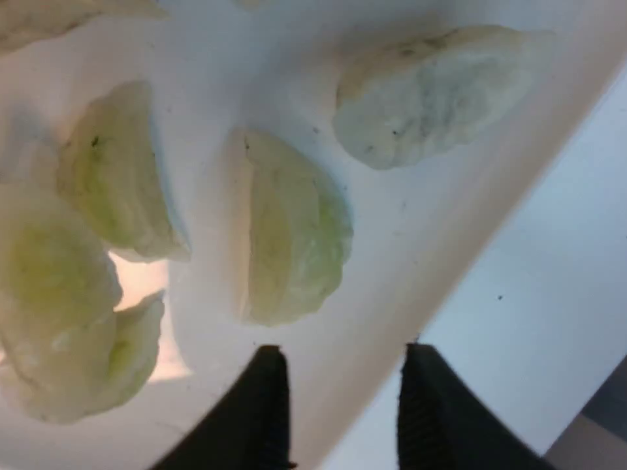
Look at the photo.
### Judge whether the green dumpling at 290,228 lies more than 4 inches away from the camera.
Yep.

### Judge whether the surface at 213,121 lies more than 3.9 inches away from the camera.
Yep.

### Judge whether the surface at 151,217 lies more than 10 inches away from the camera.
Nope.

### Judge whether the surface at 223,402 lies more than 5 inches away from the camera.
Nope.

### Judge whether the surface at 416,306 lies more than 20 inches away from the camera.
Nope.

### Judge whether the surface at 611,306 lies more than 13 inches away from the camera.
Nope.

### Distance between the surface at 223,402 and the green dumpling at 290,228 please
distance from the surface at 223,402 to the green dumpling at 290,228 is roughly 2.7 inches

